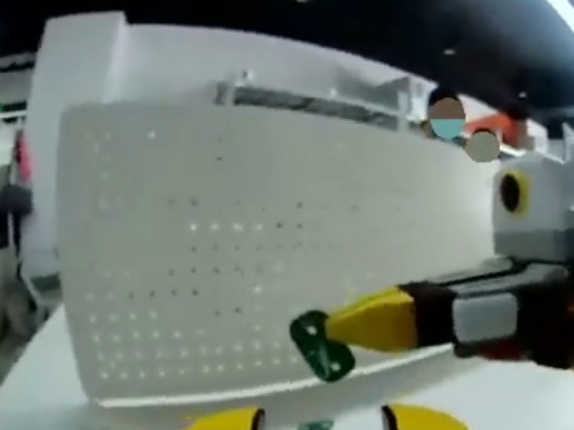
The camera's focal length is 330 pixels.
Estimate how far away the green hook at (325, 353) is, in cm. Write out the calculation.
True span ≈ 4.1 cm
Edges: (300, 316), (342, 377)
Apparent span = √((342 − 300)² + (377 − 316)²) = 74 px
Depth = focal length × true span / apparent span = 330 × 4.1 / 74 = 18.3 cm
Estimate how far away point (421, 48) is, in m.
2.688
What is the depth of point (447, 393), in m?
0.433
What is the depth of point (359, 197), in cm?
43.6
